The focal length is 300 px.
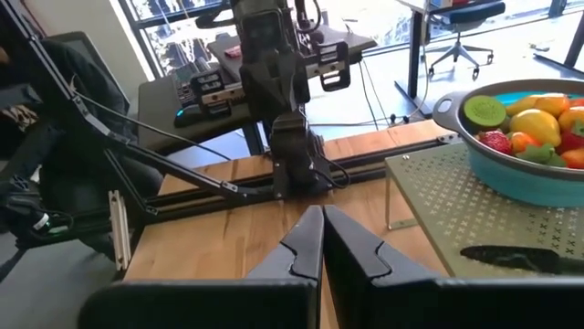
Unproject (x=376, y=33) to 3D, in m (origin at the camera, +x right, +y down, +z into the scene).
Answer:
(0.887, -1.479, 3.336)

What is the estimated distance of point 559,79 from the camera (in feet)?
1.24

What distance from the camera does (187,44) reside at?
3395 mm

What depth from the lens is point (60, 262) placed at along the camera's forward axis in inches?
68.95

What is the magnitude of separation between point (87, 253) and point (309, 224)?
2.18 metres

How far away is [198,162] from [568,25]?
13.741 feet

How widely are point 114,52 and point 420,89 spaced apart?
10.049 ft

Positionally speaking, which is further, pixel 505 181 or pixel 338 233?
pixel 505 181

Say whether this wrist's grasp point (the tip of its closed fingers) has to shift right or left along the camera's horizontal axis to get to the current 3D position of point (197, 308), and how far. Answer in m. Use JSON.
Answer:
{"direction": "left", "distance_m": 0.022}

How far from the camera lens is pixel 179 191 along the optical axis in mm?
701

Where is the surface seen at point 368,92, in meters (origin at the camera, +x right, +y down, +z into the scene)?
(0.669, -0.681, 2.822)

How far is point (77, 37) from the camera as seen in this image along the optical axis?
4.445ft

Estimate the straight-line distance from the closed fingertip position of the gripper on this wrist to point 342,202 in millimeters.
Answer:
498

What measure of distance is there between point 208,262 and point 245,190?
0.539 ft

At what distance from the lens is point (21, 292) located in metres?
1.63

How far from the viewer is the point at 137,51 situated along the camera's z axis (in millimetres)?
3132

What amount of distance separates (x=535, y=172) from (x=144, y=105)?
1.09 meters

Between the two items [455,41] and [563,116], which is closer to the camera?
[563,116]

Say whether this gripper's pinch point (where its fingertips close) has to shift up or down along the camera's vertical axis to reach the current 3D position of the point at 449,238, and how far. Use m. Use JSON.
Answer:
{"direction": "down", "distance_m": 0.062}

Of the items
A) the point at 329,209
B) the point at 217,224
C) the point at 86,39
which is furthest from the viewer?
the point at 86,39

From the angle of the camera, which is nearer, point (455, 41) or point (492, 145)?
point (492, 145)

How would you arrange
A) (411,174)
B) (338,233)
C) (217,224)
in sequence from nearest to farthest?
(338,233) → (411,174) → (217,224)

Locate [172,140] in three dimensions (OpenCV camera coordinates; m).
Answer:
(-0.339, -0.065, 0.801)

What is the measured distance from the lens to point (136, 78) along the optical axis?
3.19m

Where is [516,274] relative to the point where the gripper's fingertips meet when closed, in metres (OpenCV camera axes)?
(0.195, 0.085, 0.167)

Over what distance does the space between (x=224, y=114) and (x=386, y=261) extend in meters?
0.33

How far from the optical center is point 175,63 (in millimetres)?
3463
